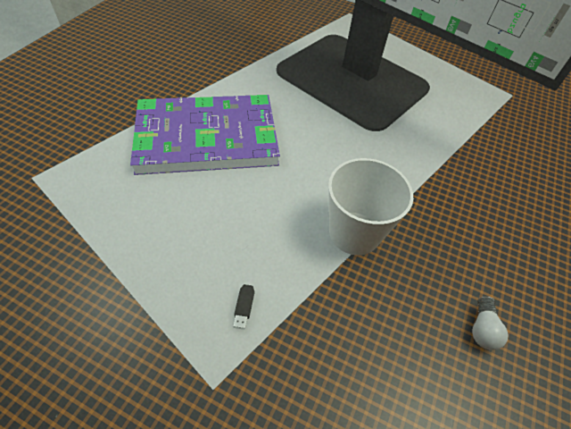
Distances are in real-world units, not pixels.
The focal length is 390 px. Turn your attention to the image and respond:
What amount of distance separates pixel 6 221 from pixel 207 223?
0.231 m

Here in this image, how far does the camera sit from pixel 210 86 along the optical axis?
0.622m

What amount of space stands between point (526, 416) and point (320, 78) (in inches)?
20.52

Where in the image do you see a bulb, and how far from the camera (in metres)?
(489, 325), 0.381 metres

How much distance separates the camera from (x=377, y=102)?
608 mm

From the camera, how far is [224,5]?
777 mm

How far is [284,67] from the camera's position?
64.8cm

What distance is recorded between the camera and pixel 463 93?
2.140 feet

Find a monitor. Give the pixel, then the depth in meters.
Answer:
[465, 23], 0.477 meters

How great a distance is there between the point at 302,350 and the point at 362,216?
182mm

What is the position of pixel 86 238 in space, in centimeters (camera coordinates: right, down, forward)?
(-22.7, 2.7, 44.5)

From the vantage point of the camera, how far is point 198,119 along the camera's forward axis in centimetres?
54.7

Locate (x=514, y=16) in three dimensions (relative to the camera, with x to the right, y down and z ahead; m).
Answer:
(0.258, -0.223, 0.437)

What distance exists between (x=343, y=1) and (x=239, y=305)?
0.705 metres

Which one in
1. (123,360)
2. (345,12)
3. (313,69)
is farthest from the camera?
(345,12)

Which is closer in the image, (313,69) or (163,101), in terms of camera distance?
(163,101)

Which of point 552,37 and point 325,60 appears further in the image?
point 325,60

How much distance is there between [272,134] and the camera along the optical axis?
1.764 feet

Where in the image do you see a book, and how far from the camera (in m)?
[203, 134], 0.529 m

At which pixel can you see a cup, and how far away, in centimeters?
(366,200), 46.8 centimeters

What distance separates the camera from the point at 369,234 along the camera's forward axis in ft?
1.316
